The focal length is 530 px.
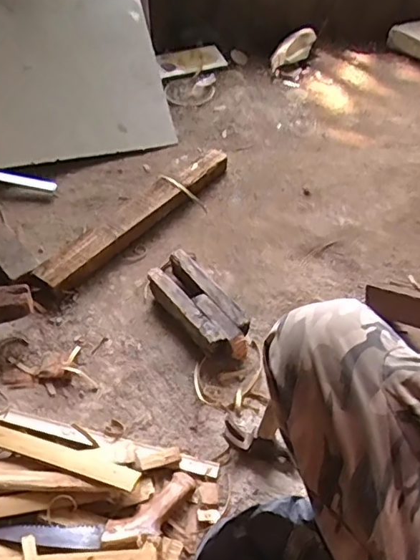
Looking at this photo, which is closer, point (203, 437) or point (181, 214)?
point (203, 437)

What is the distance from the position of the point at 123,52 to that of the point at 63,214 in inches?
18.26

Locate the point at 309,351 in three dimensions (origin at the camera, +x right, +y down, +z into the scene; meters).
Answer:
(0.085, 0.061, 0.452)

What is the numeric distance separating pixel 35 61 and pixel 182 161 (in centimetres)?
41.7

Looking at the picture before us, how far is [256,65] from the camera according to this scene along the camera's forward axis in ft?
5.177

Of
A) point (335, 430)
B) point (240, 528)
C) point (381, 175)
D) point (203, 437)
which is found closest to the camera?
point (335, 430)

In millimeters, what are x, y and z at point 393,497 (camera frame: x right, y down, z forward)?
(144, 171, 414)

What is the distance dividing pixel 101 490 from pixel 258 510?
227 millimetres

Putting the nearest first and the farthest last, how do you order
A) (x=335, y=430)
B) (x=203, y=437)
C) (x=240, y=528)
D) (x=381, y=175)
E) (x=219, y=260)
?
1. (x=335, y=430)
2. (x=240, y=528)
3. (x=203, y=437)
4. (x=219, y=260)
5. (x=381, y=175)

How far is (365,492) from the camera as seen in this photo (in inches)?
16.54

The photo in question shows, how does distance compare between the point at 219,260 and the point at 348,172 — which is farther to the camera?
the point at 348,172

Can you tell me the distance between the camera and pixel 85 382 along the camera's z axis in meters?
0.884

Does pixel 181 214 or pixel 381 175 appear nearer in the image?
pixel 181 214

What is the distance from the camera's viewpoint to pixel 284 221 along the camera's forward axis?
1186 mm

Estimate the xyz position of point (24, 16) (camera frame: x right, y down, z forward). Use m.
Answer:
(-0.439, -0.623, 1.285)

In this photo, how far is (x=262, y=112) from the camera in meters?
1.450

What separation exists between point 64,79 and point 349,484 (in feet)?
3.887

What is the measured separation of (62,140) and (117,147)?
13.1cm

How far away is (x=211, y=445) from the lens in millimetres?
839

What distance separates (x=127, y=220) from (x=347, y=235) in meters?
0.470

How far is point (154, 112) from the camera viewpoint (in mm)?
1346

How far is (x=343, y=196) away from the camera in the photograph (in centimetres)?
124.2

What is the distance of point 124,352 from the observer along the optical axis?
3.078ft
